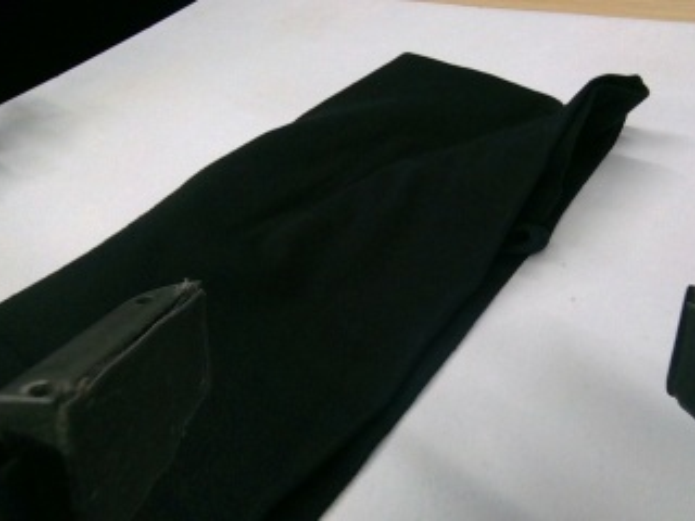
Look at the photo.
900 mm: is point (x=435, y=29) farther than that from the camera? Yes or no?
no
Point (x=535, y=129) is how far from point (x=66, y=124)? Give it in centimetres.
42.7 cm
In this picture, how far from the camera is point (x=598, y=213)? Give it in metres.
0.217 m
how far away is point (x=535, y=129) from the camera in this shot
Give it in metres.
0.227 m
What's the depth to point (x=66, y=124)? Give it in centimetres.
46.0 cm
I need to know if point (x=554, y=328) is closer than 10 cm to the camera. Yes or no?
no
